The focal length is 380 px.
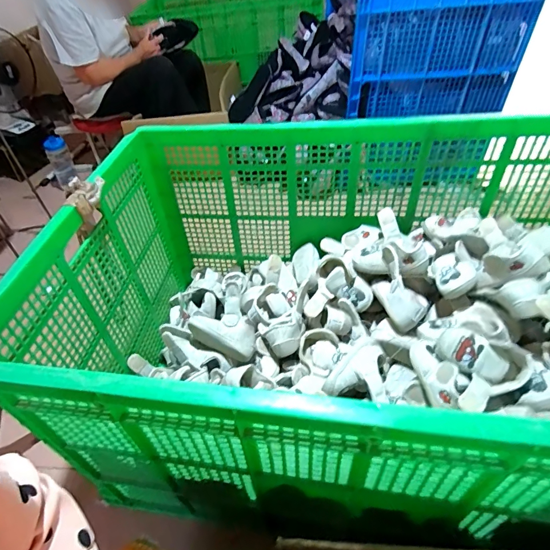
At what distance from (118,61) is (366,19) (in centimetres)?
94.5

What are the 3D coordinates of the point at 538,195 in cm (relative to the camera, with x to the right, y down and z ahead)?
(56.3, -17.0, 88.3)

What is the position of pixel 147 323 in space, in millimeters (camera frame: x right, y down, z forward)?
(-324, 124, 938)

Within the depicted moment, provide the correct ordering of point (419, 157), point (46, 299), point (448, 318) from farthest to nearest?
1. point (419, 157)
2. point (448, 318)
3. point (46, 299)

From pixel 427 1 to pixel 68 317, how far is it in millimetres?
1301

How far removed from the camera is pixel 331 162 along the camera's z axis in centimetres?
87.3

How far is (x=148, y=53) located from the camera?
1543 mm

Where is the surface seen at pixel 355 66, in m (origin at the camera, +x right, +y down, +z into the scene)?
(0.248, -0.655, 1.251)

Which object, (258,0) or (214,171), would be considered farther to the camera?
(258,0)

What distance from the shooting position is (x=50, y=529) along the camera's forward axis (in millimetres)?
313

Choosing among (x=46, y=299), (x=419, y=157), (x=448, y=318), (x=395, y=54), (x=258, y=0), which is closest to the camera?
(x=46, y=299)

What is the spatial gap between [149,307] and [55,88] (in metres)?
1.822

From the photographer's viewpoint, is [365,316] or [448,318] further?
[365,316]

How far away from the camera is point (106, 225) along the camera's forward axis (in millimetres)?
759

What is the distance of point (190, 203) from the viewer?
3.255 feet

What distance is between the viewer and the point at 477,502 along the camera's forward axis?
49.8 centimetres

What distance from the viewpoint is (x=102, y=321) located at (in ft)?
2.473

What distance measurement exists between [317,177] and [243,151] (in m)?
0.179

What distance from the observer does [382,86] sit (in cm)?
130.6

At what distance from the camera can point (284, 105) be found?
1577 mm

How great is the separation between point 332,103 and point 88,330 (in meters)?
1.235

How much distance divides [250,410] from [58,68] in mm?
1698

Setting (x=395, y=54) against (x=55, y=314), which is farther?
(x=395, y=54)
